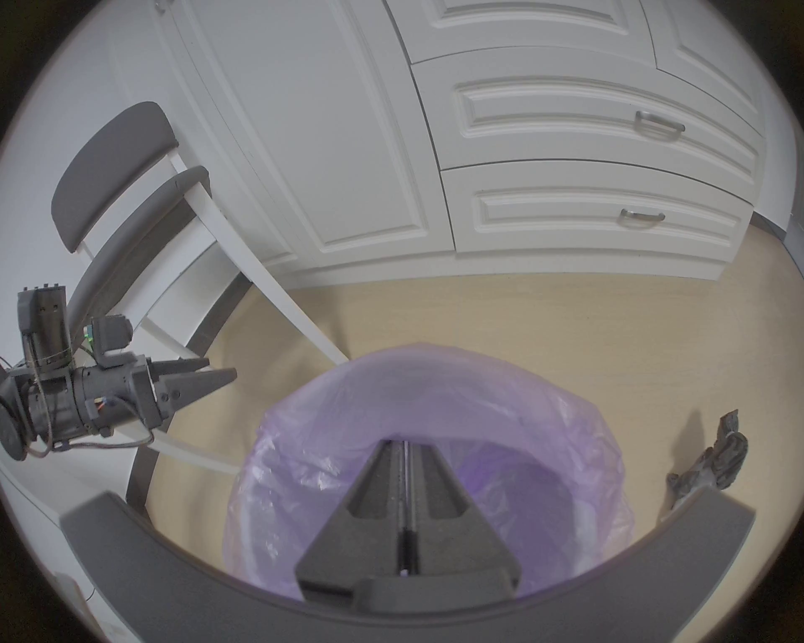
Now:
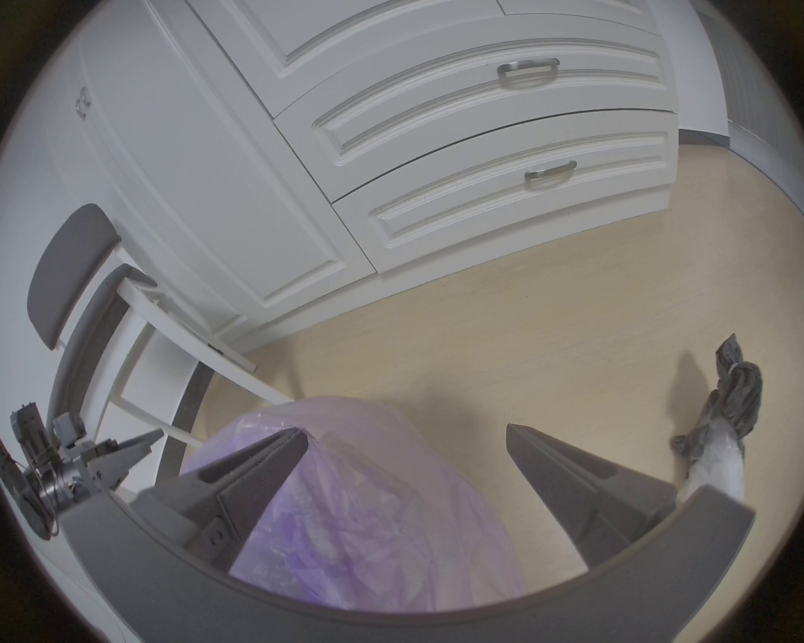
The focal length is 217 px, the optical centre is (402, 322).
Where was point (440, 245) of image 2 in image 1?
[525, 245]
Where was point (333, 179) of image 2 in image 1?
[452, 147]
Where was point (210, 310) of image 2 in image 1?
[257, 241]
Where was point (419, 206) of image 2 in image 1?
[523, 203]
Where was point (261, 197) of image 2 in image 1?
[366, 139]
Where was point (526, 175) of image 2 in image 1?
[622, 211]
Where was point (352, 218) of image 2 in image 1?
[455, 191]
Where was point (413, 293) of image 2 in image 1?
[480, 280]
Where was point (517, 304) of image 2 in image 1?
[578, 322]
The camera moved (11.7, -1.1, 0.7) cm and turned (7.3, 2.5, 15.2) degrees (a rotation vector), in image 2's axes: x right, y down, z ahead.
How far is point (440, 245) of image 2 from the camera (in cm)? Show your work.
Match in image 1: (525, 245)
Lens distortion: too large to triangulate
Depth by eye ≈ 42.7 cm
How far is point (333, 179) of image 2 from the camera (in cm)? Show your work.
Match in image 1: (452, 147)
Lens distortion: too large to triangulate
Depth by eye ≈ 32.8 cm
